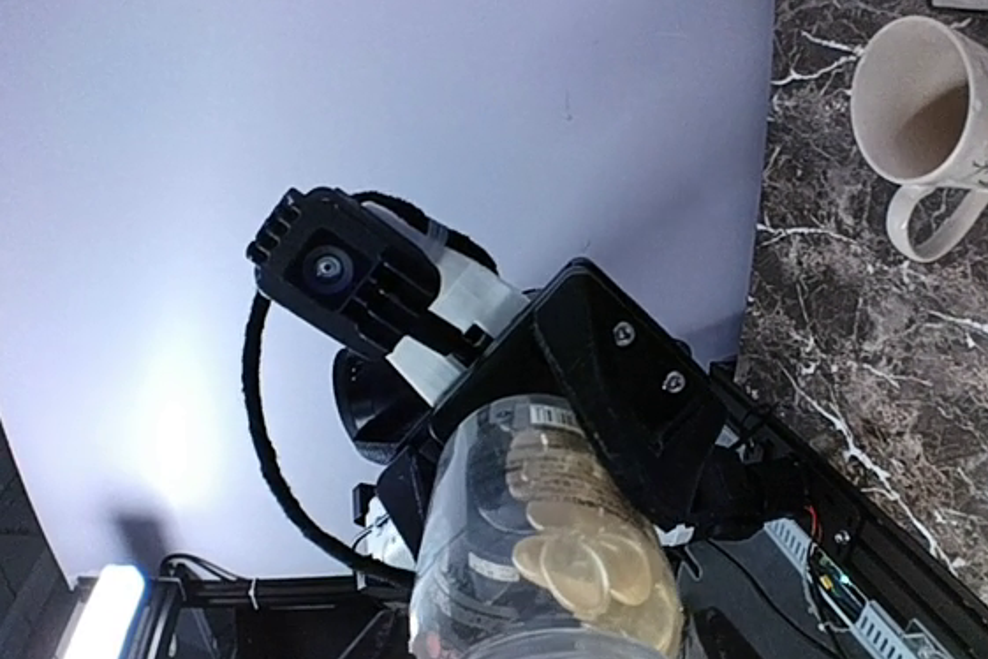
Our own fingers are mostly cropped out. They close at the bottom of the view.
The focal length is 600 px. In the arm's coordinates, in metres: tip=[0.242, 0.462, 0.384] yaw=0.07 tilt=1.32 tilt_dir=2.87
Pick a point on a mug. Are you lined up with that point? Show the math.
Mug: pixel (944, 115)
Where the gripper would land if it went straight down: (549, 638)
Gap right in the picture: about -0.150 m (as if seen from straight overhead; perspective puts the point's pixel right of the landing spot)
Gap up in the picture: about 0.157 m
Picture right, in the arm's axes = (cos(yaw), sin(yaw)) = (cos(0.07), sin(0.07)) = (0.998, 0.070)
Picture up, in the arm's axes = (-sin(yaw), cos(yaw)) = (-0.070, 0.998)
Move = gap right * picture right + gap up * picture up = -0.150 * (0.998, 0.070) + 0.157 * (-0.070, 0.998) = (-0.161, 0.146) m
Target = tip + move = (0.242, 0.462) + (-0.161, 0.146) = (0.081, 0.608) m
Length of the move = sqrt((-0.161)^2 + 0.146^2) = 0.217 m
Lined up (within 0.02 m)? 0.217 >= 0.02, so no
